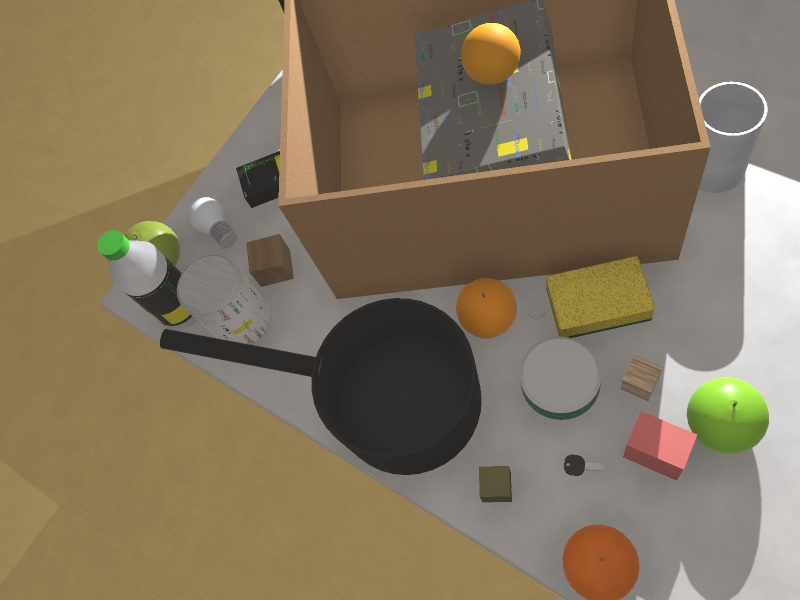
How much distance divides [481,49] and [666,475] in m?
0.473

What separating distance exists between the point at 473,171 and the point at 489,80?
96 mm

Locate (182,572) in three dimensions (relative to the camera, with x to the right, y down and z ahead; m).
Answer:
(-0.411, 0.515, 1.493)

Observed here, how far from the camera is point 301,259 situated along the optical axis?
3.250 feet

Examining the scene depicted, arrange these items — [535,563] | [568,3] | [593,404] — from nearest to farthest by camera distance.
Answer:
[535,563], [593,404], [568,3]

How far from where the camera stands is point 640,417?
2.563 feet

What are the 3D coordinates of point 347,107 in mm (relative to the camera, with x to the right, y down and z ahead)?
(-71, -261, 1072)

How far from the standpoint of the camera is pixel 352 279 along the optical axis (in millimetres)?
911

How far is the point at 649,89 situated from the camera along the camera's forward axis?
36.10 inches

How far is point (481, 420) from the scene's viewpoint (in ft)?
2.833

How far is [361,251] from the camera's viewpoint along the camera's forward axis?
2.792 feet

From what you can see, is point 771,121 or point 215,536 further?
point 215,536

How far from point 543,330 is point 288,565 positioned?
817 mm

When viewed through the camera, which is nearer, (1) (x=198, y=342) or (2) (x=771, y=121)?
(1) (x=198, y=342)

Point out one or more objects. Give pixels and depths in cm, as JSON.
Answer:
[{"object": "bulb", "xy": [211, 221], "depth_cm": 99.5}, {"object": "sponge", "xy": [600, 297], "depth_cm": 86.0}]

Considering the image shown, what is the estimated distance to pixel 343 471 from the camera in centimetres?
151.5

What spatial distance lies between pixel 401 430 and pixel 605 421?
21.9 centimetres

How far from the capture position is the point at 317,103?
0.943 m
